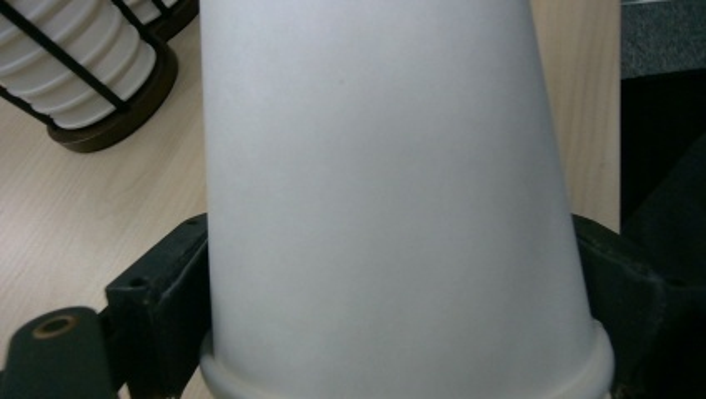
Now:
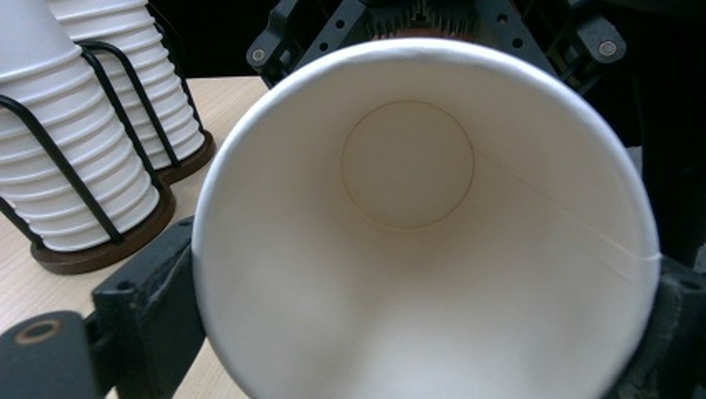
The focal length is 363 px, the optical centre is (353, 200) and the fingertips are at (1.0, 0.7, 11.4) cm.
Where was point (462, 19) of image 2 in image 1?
out of view
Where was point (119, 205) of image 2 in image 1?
[109, 68]
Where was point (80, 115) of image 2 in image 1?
out of view
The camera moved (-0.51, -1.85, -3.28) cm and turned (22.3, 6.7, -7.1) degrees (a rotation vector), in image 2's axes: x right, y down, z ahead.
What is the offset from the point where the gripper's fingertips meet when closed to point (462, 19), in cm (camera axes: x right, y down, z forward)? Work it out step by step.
Match in image 1: out of view, so can't triangulate
Depth by eye ≈ 11.3 cm
Right of the camera = (x - centre x) · depth / focal length = (462 - 353) · 11.3 / 363 = 3.4 cm
Down from the camera = (y - centre y) · depth / focal length = (19 - 200) · 11.3 / 363 = -5.6 cm
Offset = (right, down, depth) - fingertips = (3.4, -5.6, 11.3) - (1.0, 0.7, 11.4) = (2.4, -6.3, -0.1) cm
Between the fingers? no
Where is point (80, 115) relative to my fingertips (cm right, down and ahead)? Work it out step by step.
Match in image 1: out of view, so can't triangulate
Depth by eye ≈ 23.1 cm
Right of the camera ≈ -17.6 cm
Down from the camera ≈ -5.5 cm
Offset = (right, down, depth) - fingertips = (-17.6, -5.5, 23.1) - (1.0, 0.7, 11.4) = (-18.6, -6.2, 11.7) cm
Between the fingers? no
